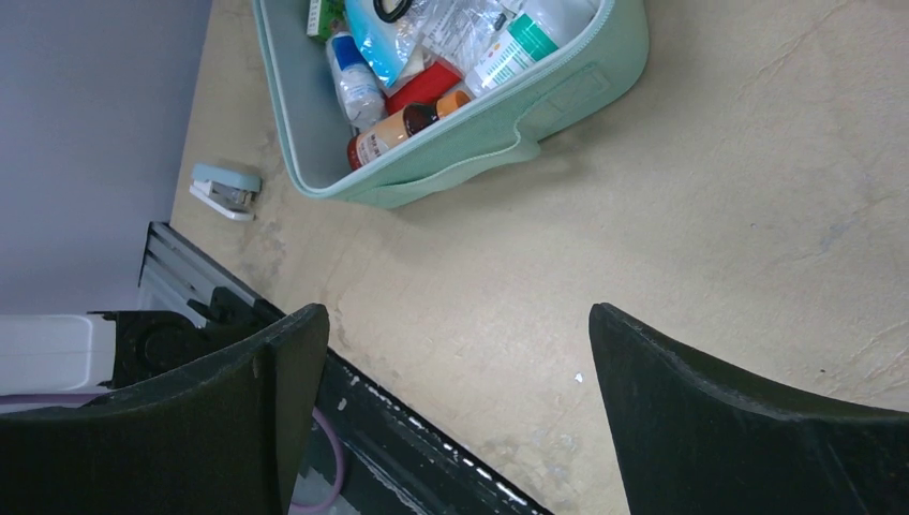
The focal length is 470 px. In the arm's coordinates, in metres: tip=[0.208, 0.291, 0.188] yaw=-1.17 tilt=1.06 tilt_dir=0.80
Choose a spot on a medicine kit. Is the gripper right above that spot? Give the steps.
Medicine kit: at (525, 90)
Spot straight below the gripper: (620, 298)
Gap right in the image ~ -0.022 m
Gap up in the image ~ 0.109 m
Image right, in the arm's axes = (cos(yaw), sin(yaw)) = (cos(-1.17), sin(-1.17)) = (0.390, -0.921)
Image up, in the arm's axes = (-sin(yaw), cos(yaw)) = (0.921, 0.390)
Move = gap right * image right + gap up * image up = -0.022 * (0.390, -0.921) + 0.109 * (0.921, 0.390) = (0.092, 0.063) m
New position = tip + move = (0.208, 0.291) + (0.092, 0.063) = (0.300, 0.354) m
Length of the move = sqrt(0.092**2 + 0.063**2) = 0.112 m
Lined up (within 0.02 m)? 0.112 >= 0.02, so no
